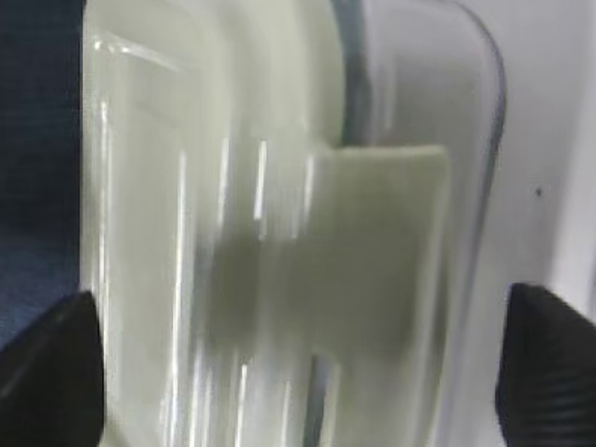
Question: distance camera the box at 243,300
Round it. Reply in plain English.
Answer: I'd estimate 5 inches.

Question: Quick one: depth of point 265,226? Round it. Reply in plain English.
Answer: About 5 inches from the camera.

Question: Can you tell how far point 214,309 is from the camera? Round it. Reply in plain English.
Answer: That's 5 inches.

Question: Identify the one closer to the camera: point 473,158 or point 226,166. Reply in plain English.
Answer: Closer: point 226,166

